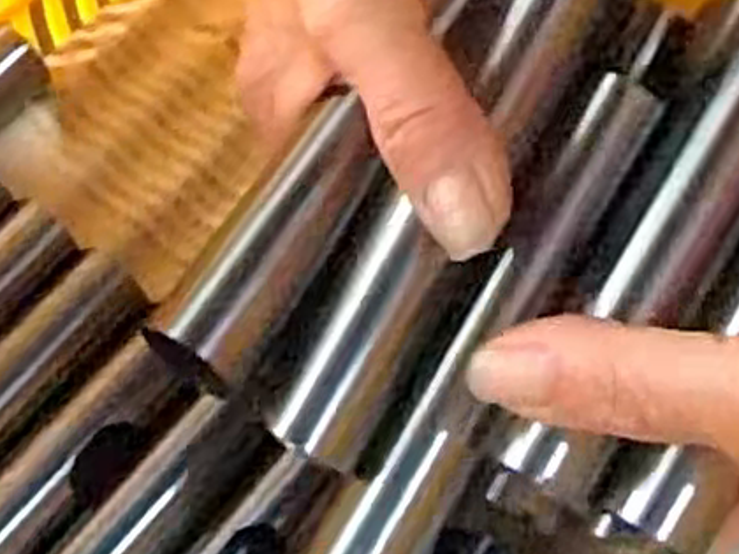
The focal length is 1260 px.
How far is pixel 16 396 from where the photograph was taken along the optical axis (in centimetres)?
33.9

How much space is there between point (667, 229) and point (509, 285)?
0.037m

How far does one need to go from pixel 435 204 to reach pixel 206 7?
0.628ft

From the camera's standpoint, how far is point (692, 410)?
0.832 ft

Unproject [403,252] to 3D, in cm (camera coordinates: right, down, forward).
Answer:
(0.8, -0.6, 28.5)

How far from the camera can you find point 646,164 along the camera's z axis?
0.959ft

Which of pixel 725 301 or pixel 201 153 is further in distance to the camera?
pixel 201 153

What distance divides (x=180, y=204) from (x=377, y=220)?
0.118m

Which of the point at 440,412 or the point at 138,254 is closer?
the point at 440,412

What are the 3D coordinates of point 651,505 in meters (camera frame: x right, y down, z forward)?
(0.059, 0.048, 0.277)

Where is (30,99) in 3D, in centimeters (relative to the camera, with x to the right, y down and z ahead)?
(-11.0, -5.7, 39.7)

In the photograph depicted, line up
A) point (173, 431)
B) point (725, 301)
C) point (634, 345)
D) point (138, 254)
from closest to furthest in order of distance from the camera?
point (634, 345), point (725, 301), point (173, 431), point (138, 254)

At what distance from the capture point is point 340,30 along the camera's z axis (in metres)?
0.270

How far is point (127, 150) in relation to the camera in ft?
1.307

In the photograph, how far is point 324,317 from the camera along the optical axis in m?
0.284

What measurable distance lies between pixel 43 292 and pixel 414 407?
0.403ft

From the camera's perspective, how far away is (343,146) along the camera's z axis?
11.55 inches

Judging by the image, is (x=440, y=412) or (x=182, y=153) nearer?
(x=440, y=412)

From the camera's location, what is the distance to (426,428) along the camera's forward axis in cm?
29.0

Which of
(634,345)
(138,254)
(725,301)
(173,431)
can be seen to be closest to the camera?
(634,345)

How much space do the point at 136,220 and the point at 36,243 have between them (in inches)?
1.35

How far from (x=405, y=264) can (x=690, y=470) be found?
2.91 inches

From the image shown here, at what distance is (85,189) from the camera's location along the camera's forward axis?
0.389 meters
